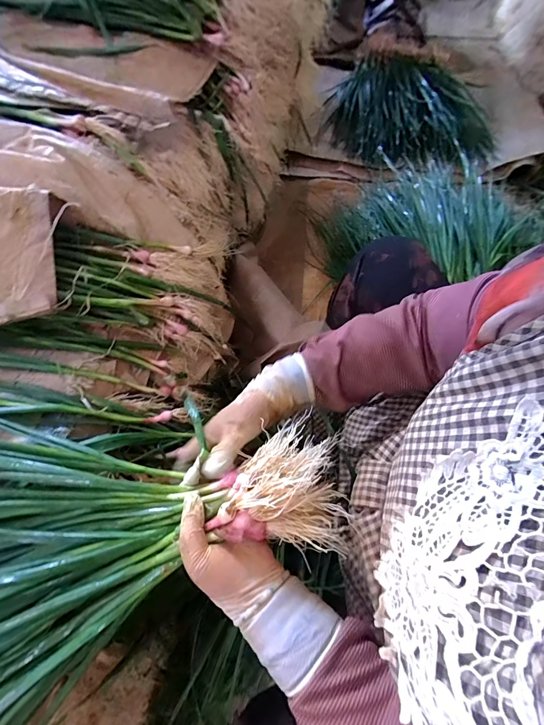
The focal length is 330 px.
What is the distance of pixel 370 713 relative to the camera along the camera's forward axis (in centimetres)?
23.3

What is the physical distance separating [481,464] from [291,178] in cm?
96.5

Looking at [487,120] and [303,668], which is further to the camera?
[487,120]

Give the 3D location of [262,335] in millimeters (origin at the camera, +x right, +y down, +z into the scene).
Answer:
(-18, -54, 664)

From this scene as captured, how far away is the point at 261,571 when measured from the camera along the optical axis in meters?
0.286

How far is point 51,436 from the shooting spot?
0.338 m

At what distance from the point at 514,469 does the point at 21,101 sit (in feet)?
2.214

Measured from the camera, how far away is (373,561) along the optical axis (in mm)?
290

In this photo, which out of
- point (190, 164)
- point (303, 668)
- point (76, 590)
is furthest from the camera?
point (190, 164)

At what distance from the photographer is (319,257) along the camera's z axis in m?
0.860

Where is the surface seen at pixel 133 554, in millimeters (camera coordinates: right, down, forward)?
(-125, 173, 296)

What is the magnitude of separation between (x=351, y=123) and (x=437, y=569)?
3.812 feet

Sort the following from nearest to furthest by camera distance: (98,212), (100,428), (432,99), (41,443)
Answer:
1. (41,443)
2. (100,428)
3. (98,212)
4. (432,99)

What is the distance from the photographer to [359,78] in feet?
3.199

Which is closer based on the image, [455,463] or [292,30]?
[455,463]

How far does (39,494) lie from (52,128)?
459mm

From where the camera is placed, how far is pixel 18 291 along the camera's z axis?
394 mm

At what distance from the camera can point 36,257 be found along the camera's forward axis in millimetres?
399

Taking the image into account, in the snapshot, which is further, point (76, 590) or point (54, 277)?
point (54, 277)

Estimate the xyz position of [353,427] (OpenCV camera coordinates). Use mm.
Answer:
(115, 92, 460)

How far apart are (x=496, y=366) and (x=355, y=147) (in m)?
0.979

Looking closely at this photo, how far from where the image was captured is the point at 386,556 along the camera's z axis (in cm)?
23.9

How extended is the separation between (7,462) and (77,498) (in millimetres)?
75
